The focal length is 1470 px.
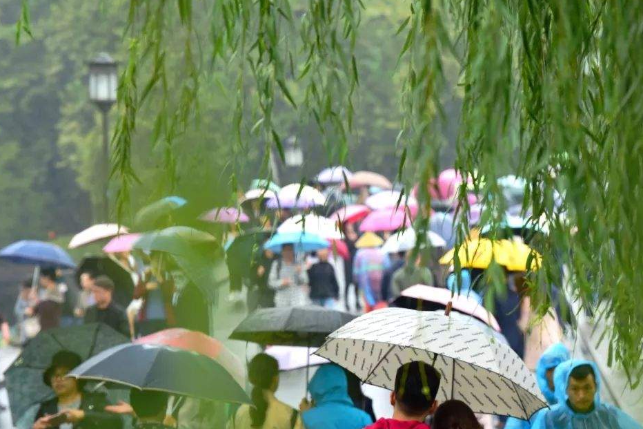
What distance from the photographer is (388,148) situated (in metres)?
65.6

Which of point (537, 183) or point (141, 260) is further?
point (141, 260)

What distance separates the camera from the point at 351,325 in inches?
224

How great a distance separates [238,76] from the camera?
4.40 metres

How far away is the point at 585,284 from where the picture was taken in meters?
4.20

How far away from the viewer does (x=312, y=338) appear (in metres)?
8.60

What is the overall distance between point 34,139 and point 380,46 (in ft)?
52.4

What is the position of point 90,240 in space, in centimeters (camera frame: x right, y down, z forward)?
(-227, 26, 1448)

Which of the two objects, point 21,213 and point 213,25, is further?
point 21,213

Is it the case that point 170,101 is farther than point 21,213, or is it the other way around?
point 21,213

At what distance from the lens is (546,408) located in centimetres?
618

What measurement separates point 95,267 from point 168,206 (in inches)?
405

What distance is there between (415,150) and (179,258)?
25.4 inches

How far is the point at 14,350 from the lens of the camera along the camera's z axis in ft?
93.7

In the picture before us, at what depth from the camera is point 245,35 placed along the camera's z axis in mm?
4306

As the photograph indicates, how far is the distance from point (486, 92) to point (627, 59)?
59cm

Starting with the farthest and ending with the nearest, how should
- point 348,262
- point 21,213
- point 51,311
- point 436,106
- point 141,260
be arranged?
point 21,213, point 348,262, point 51,311, point 141,260, point 436,106

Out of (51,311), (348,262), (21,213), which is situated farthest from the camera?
(21,213)

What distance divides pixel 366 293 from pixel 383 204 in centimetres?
466

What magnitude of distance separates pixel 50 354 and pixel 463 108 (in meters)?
4.42

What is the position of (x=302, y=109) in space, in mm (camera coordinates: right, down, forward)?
(-56, -311, 4374)

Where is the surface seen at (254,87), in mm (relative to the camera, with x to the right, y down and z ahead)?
(-205, -391, 4539)

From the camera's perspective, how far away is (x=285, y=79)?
14.4 feet
